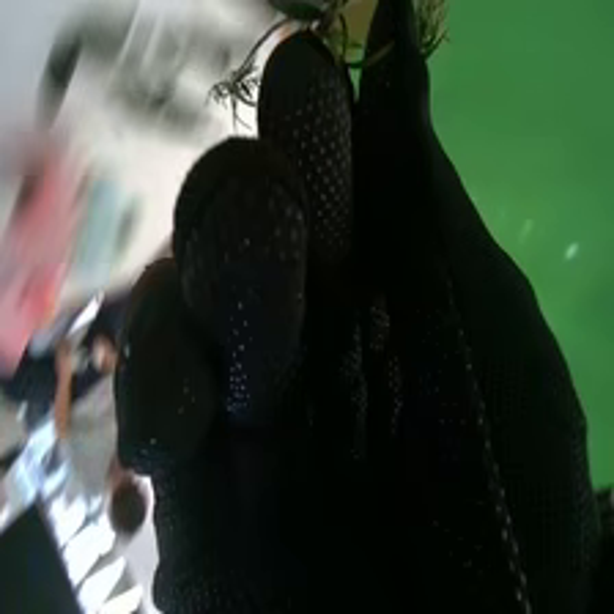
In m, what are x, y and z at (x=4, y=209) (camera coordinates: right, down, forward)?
(-0.196, -0.034, 0.197)

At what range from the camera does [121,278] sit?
41.0cm

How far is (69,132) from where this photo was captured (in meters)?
0.191

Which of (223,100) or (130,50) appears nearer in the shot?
(130,50)

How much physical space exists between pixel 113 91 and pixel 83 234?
4.81 inches

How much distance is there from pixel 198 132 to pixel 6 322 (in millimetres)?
180

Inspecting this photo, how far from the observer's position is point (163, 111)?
0.232 m

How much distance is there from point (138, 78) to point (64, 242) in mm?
129

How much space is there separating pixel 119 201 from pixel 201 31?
5.43 inches

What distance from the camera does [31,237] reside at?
0.748 ft

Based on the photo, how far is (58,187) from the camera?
0.710ft

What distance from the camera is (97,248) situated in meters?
0.307

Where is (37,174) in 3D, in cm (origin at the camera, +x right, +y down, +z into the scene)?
(-17.5, -4.7, 19.7)

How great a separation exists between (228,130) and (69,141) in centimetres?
14.4

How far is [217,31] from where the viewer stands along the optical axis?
0.208 m

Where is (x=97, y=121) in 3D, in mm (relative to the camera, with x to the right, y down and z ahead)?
(-138, -67, 199)

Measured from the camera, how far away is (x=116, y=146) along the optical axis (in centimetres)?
22.7

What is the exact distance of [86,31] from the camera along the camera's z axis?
0.154m
